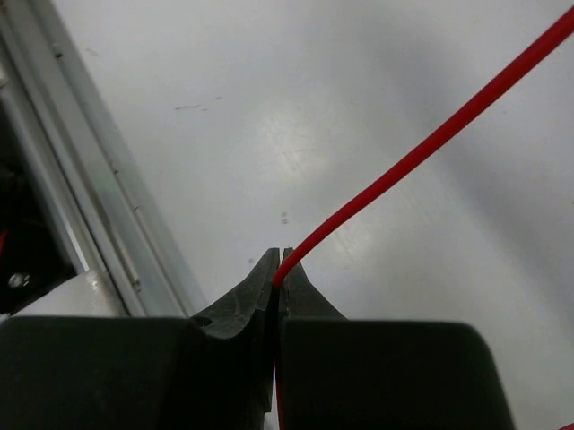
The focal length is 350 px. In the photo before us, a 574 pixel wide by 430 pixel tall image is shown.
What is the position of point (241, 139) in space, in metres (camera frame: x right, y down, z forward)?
(-0.043, -0.059, 0.283)

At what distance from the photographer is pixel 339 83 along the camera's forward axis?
0.916 ft

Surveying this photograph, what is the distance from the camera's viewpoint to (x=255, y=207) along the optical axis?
0.271m

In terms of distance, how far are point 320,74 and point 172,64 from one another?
0.131 meters

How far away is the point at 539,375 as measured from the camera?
0.727ft

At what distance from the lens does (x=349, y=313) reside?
0.246 meters

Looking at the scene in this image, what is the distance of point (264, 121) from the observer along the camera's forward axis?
0.283 metres

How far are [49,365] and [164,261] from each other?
0.257m

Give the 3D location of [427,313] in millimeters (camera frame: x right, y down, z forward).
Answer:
(90, 69, 238)

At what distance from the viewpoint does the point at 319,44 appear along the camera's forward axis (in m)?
0.288

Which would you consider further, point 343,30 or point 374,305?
point 343,30

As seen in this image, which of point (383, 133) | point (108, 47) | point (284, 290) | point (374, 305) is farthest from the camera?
point (108, 47)

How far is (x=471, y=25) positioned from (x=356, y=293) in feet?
0.739

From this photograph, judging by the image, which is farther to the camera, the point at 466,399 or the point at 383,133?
the point at 383,133

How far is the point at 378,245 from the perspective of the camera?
251mm

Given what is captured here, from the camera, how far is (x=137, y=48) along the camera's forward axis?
1.033 feet

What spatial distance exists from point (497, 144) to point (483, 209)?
0.162ft

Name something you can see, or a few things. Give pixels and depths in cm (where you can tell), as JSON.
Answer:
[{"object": "cable", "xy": [430, 143]}, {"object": "metal rail", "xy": [91, 206], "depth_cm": 30.1}]
